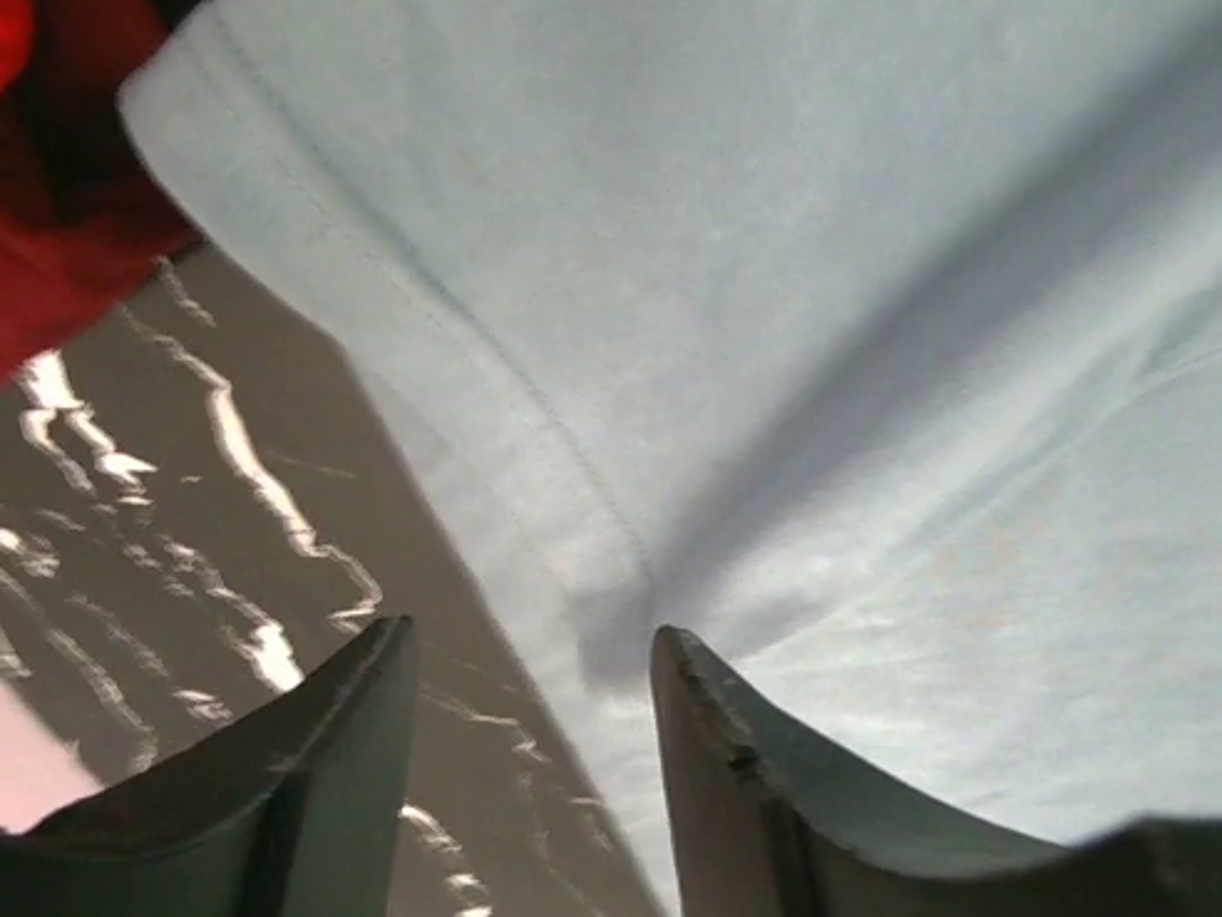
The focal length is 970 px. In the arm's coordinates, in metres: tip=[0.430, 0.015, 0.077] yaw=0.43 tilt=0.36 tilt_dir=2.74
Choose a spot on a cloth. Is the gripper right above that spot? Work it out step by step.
Cloth: at (830, 291)
Spot straight below the gripper: (614, 436)
Offset right in the image ~ 0.038 m
Offset up in the image ~ 0.037 m
Image right, in the arm's axes = (cos(yaw), sin(yaw)) = (cos(0.43), sin(0.43)) = (0.909, 0.417)
Image up, in the arm's axes = (-sin(yaw), cos(yaw)) = (-0.417, 0.909)
Move = offset right * image right + offset up * image up = 0.038 * (0.909, 0.417) + 0.037 * (-0.417, 0.909) = (0.019, 0.049) m
Target = tip + move = (0.430, 0.015) + (0.019, 0.049) = (0.449, 0.064) m
Length of the move = sqrt(0.019**2 + 0.049**2) = 0.053 m
Lined up (within 0.02 m)? 0.053 >= 0.02, so no
